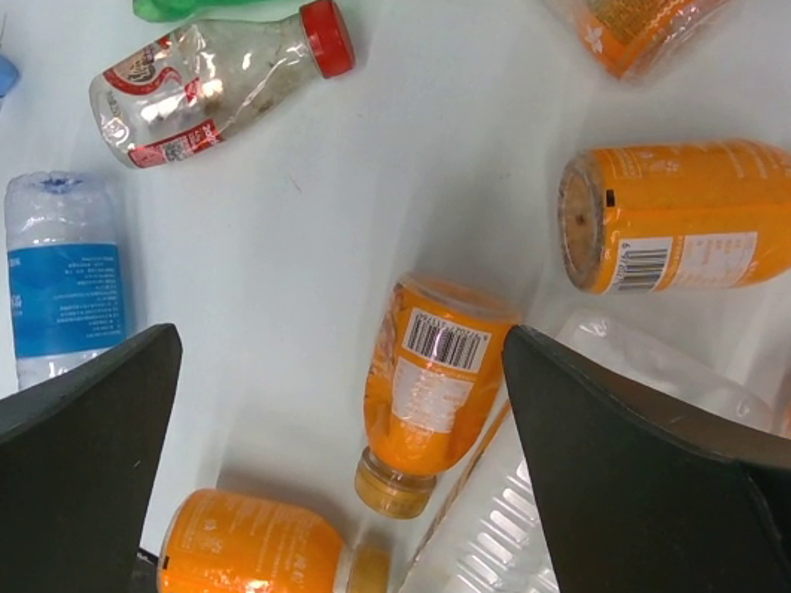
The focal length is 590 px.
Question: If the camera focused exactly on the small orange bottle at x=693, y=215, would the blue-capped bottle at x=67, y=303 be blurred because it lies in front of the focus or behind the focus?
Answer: behind the focus

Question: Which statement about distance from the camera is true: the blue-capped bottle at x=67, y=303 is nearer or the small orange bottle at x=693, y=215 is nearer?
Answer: the small orange bottle is nearer

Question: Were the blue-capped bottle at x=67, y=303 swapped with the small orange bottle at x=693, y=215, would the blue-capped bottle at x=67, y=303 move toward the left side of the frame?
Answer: no

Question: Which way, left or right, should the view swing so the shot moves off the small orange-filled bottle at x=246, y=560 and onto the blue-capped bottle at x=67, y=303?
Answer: left

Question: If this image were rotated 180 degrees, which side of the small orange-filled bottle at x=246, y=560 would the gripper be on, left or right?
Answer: left

